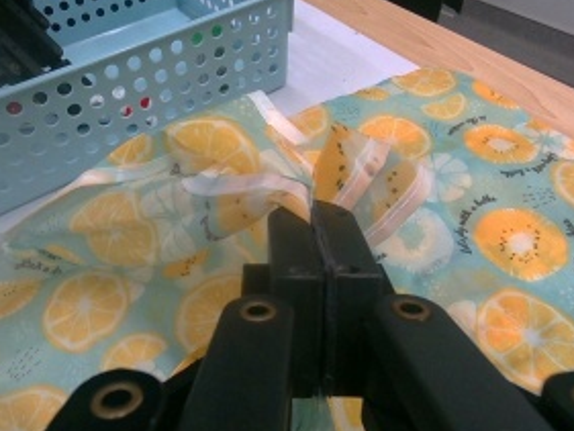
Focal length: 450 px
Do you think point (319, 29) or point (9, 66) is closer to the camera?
point (9, 66)

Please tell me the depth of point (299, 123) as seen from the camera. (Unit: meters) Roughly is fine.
0.32 metres

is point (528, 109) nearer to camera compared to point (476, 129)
nope

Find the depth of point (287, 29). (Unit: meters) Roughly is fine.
0.33 metres

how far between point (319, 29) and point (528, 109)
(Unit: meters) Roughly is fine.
0.20 metres

